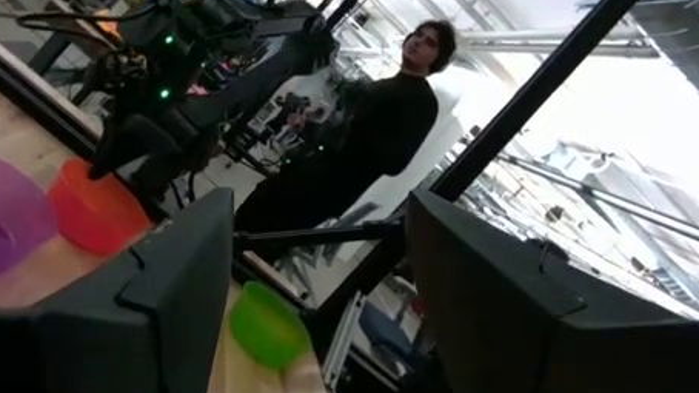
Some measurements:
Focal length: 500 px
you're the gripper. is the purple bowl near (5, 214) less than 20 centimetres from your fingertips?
No
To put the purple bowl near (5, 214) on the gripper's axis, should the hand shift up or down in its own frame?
Down
